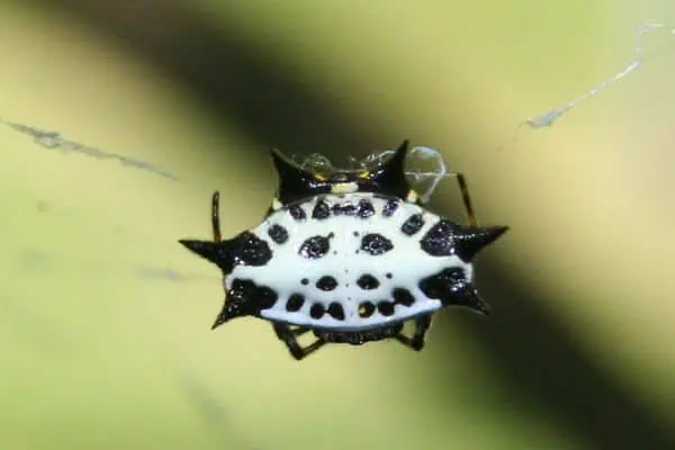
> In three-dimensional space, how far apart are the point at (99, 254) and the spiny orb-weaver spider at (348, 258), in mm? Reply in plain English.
The direct distance between the point at (99, 254) and the spiny orb-weaver spider at (348, 258) works out to 16 millimetres.
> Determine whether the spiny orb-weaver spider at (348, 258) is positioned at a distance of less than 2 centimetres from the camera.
no
